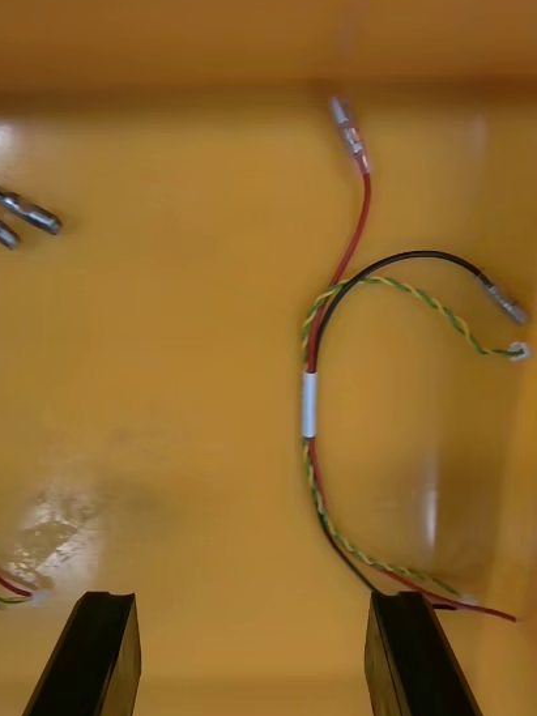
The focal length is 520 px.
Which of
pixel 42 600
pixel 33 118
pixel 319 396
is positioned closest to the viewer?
pixel 33 118

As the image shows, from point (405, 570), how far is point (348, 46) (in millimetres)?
179

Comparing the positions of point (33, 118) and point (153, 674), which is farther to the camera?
point (153, 674)

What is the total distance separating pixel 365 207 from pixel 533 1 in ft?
0.216

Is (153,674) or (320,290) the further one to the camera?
(153,674)

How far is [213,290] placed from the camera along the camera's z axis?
0.163 m

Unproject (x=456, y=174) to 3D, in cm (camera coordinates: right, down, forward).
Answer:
(5.6, -5.5, 15.5)

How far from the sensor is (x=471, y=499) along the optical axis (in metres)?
0.192

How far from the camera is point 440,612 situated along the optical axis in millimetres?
210

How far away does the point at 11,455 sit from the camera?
7.06 inches

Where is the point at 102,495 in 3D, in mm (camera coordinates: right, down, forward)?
(-60, 50, 186)

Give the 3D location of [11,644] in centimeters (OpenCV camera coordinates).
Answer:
(-10.6, 11.9, 20.8)

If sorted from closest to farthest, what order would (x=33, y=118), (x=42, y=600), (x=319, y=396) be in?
(x=33, y=118) → (x=319, y=396) → (x=42, y=600)

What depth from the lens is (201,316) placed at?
0.543 feet

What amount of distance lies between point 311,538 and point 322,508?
15mm

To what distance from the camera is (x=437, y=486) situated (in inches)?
7.47

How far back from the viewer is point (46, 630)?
20.6 cm

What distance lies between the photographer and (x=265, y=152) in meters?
0.150

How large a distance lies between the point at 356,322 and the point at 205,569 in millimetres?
111

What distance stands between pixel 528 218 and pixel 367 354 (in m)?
0.064

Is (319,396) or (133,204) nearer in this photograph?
(133,204)

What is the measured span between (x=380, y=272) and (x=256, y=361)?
0.049 meters

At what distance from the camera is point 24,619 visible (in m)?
0.204
